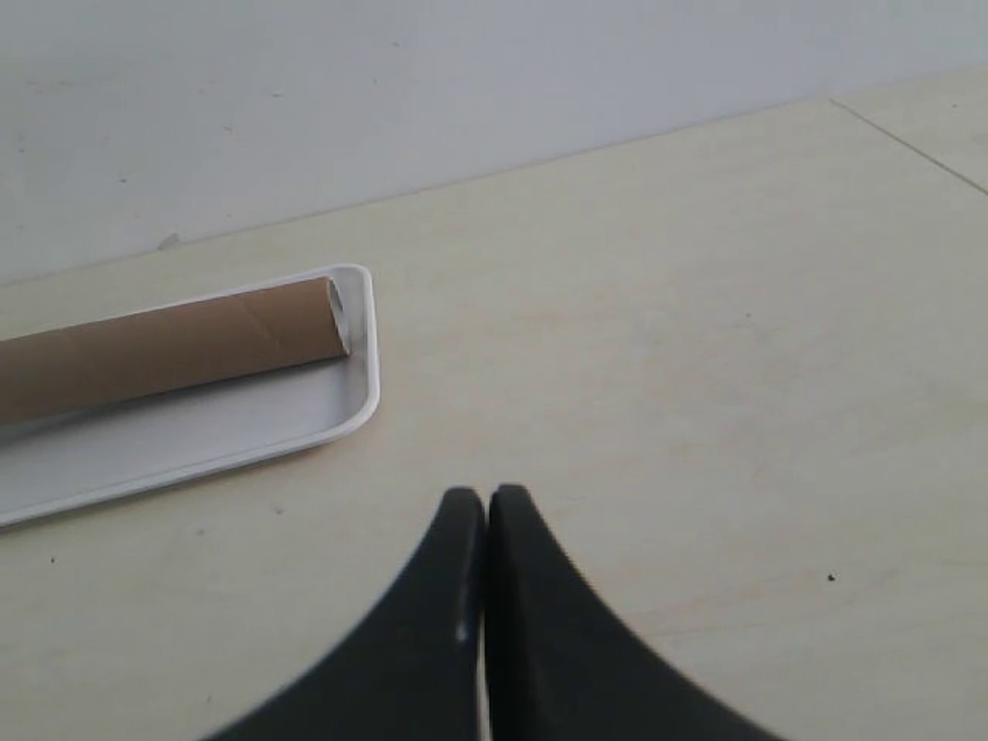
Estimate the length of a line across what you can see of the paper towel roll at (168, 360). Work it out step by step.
Physical size ≈ 4.8 cm
Edge pixels: (158, 310), (175, 388)
Size in the image = √((175 - 158)² + (388 - 310)²) = 80 px
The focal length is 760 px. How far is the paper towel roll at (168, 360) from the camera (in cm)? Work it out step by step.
Depth = focal length · physical size / size in the image = 760 · 4.8 / 80 = 45.6 cm
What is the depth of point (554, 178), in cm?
67.4
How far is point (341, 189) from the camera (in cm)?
68.7
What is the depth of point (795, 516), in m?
0.333
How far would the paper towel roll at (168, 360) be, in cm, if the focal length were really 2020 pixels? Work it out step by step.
Depth = focal length · physical size / size in the image = 2020 · 4.8 / 80 = 121.2 cm
